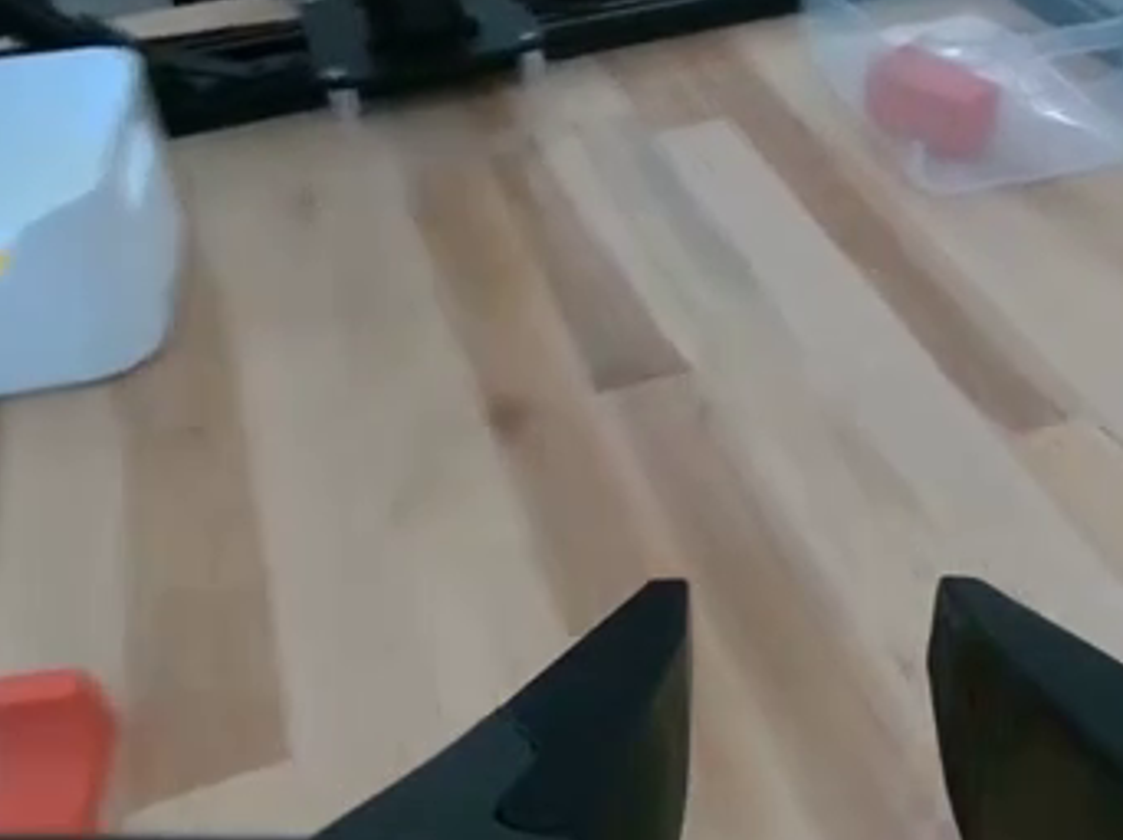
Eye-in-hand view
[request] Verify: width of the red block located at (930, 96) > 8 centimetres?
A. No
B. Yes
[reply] A
